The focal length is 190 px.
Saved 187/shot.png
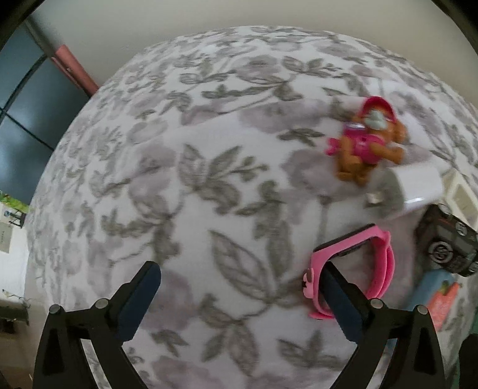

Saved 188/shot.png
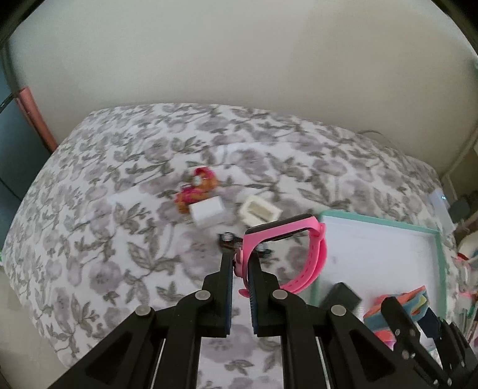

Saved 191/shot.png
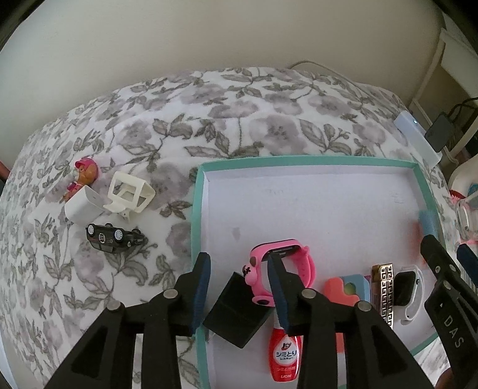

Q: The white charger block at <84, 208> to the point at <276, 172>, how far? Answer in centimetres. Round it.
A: 22 centimetres.
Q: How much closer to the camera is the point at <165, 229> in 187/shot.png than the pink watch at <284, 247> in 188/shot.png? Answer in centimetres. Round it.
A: 11 centimetres.
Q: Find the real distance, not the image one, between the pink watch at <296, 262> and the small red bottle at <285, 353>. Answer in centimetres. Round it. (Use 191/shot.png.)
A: 8 centimetres.
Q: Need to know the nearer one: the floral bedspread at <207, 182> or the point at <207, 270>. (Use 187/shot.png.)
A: The point at <207, 270>.
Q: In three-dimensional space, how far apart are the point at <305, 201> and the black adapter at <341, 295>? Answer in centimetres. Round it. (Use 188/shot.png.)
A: 15 centimetres.
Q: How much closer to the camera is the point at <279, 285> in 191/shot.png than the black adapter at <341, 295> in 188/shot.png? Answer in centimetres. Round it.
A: 10 centimetres.
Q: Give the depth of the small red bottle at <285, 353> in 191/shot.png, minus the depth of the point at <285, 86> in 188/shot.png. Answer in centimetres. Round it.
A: -30 centimetres.
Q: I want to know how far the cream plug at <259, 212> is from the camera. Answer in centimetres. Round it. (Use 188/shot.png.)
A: 27 centimetres.
